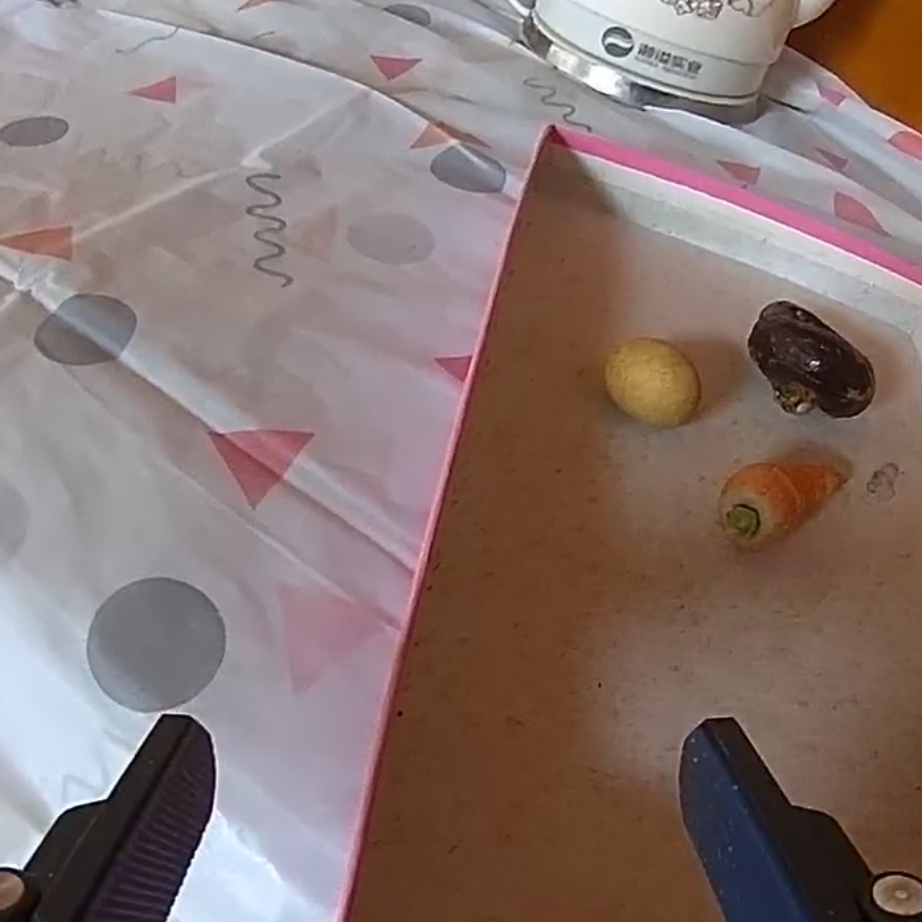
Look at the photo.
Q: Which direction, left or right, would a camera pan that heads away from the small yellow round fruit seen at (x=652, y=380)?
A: left
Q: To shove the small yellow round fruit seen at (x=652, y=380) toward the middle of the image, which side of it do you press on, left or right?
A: right
